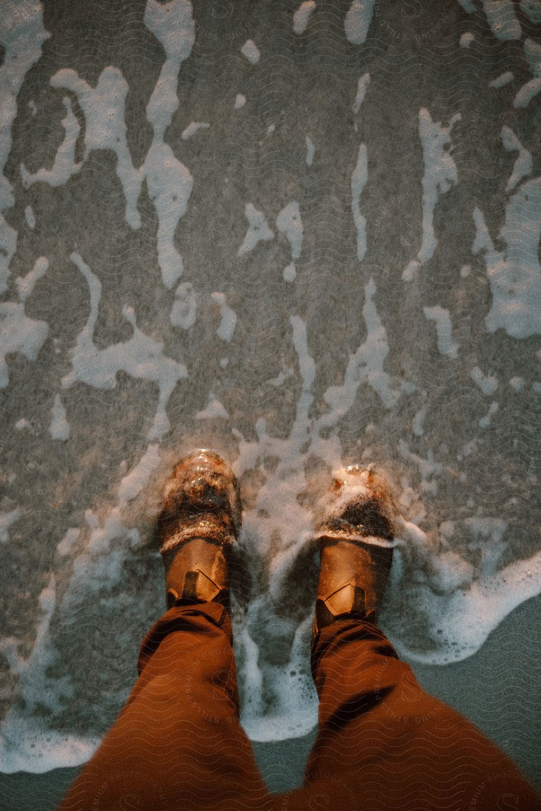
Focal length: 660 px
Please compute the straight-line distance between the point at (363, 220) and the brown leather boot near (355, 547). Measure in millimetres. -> 499
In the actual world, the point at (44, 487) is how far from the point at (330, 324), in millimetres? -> 506
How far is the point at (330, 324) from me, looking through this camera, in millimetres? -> 1016
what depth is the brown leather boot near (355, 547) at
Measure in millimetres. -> 942
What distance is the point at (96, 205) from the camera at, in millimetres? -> 1033
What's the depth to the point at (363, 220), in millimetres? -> 1021
